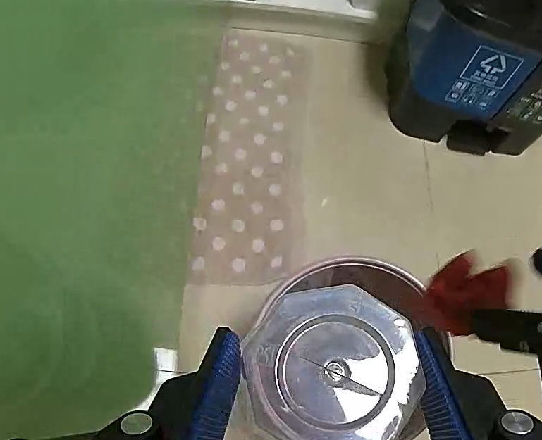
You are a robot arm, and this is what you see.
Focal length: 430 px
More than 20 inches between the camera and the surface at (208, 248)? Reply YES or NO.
YES
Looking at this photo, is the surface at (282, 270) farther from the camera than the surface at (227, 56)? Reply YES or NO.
NO
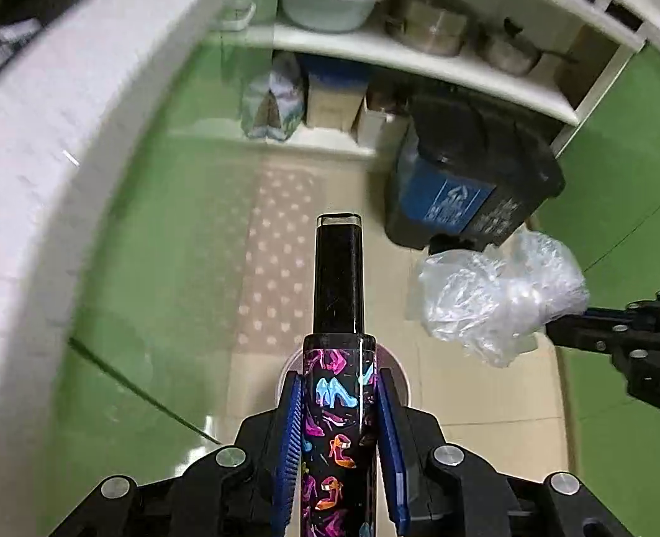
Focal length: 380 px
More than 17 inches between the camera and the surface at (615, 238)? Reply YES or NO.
YES
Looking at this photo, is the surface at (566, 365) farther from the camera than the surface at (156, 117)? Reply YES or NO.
YES
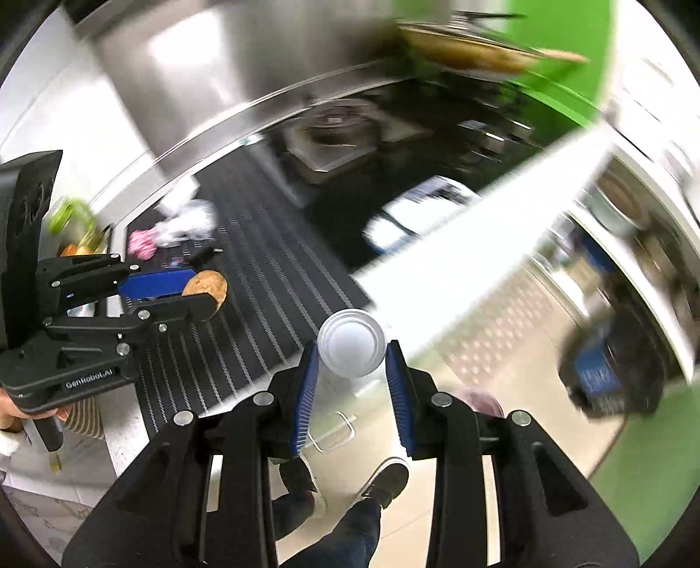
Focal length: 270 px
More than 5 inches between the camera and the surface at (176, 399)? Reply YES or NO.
YES
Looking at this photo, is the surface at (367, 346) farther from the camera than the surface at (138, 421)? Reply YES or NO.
NO
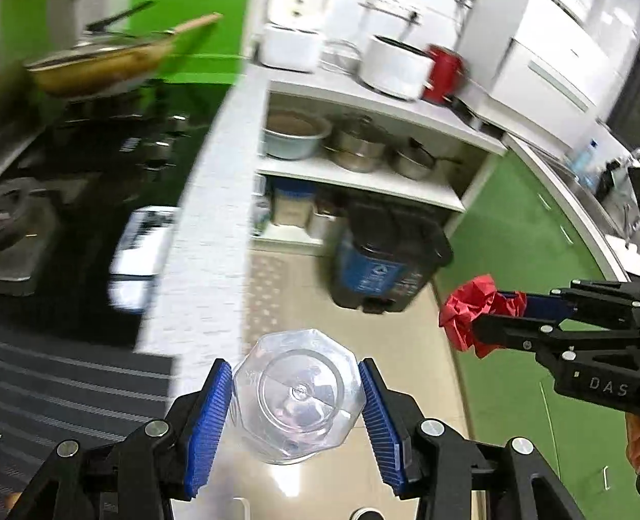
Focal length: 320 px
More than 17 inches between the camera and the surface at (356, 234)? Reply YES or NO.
YES
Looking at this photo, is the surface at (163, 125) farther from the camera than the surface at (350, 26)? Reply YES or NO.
NO
